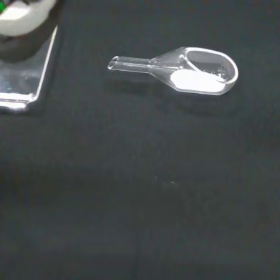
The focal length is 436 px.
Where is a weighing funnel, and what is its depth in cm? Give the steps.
Position in the image: (195, 70)
Edge pixels: (109, 61), (237, 74)
Apparent size = √((237 - 109)² + (74 - 61)²) = 129 px
Actual size ≈ 10.9 cm
Depth = focal length × actual size / apparent size = 436 × 10.9 / 129 = 36.8 cm
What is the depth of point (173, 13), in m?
0.414
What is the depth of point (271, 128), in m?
0.343
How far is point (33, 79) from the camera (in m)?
0.374
